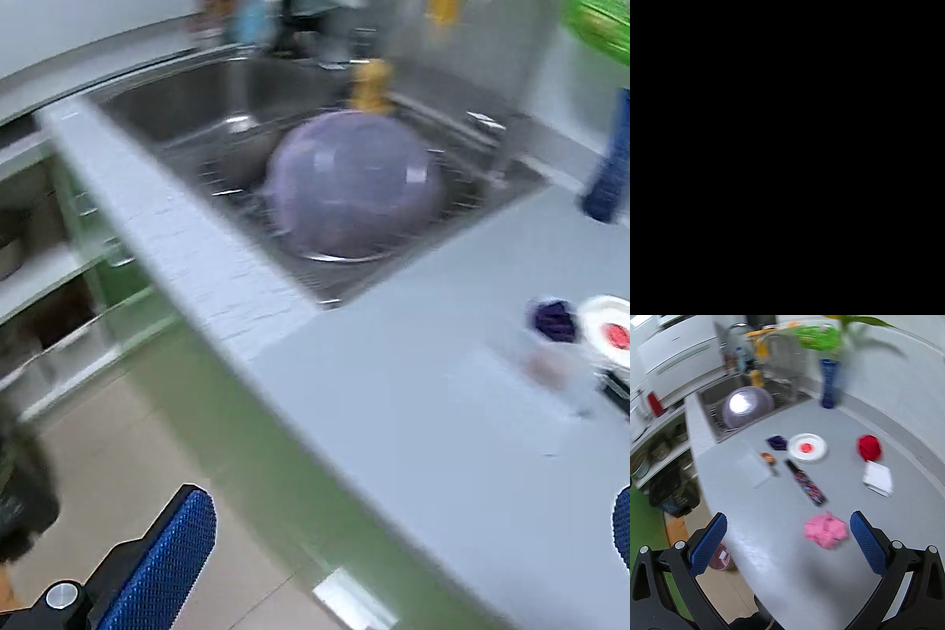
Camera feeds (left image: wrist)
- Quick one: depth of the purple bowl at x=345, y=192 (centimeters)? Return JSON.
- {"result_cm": 49.8}
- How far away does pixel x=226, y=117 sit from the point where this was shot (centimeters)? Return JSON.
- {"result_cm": 99.6}
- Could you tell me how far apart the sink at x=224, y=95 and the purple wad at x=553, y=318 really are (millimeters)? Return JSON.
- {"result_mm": 867}
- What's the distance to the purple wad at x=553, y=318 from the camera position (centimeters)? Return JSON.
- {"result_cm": 37.7}
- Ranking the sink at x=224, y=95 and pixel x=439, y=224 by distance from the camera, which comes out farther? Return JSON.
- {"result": "sink at x=224, y=95"}
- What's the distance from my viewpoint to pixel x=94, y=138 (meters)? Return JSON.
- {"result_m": 0.661}
